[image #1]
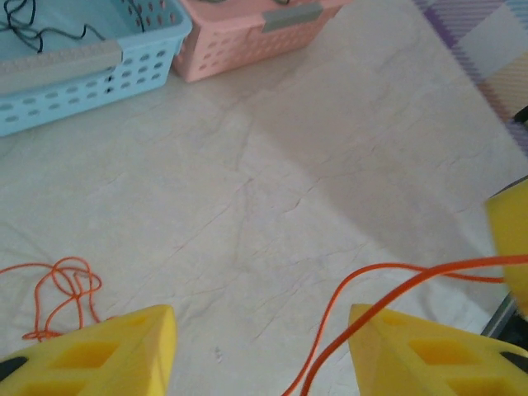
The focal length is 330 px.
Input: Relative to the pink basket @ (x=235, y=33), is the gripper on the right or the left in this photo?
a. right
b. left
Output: a
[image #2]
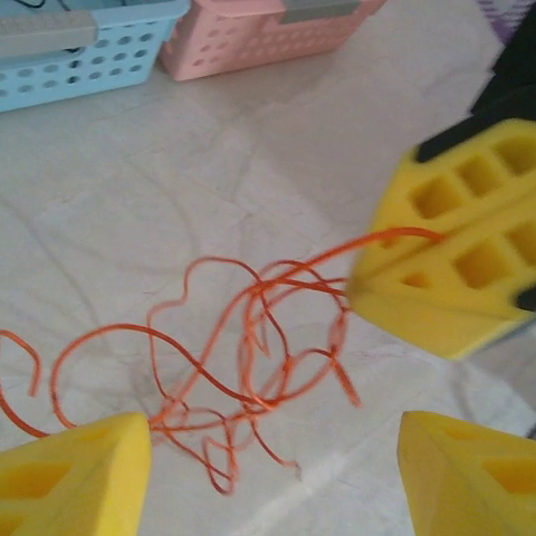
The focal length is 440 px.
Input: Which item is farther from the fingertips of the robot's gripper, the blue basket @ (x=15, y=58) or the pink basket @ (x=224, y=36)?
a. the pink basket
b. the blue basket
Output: a
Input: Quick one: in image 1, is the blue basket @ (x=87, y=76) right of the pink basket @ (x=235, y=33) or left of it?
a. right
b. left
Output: b
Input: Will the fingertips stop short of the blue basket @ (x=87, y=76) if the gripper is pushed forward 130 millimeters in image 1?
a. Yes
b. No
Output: a
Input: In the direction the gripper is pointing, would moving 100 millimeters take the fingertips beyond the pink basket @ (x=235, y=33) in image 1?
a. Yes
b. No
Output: b
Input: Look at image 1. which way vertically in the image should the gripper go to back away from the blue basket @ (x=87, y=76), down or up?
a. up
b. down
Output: b
